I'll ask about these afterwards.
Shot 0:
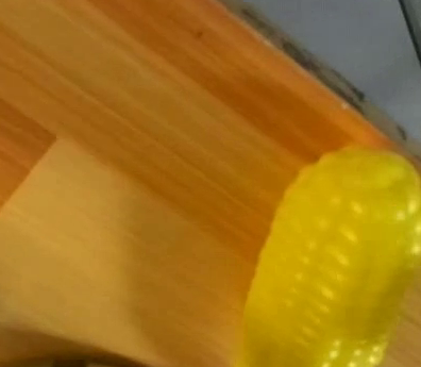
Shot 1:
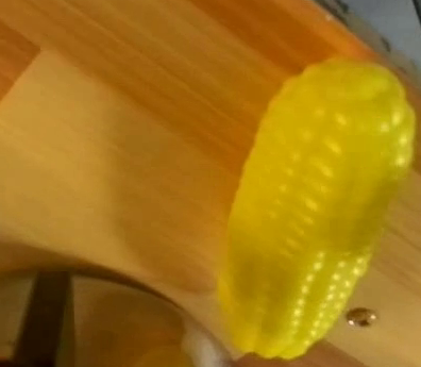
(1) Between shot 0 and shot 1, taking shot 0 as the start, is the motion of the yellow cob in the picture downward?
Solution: no
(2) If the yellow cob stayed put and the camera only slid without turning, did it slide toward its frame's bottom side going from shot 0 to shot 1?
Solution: yes
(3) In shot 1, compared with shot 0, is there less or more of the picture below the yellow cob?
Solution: more
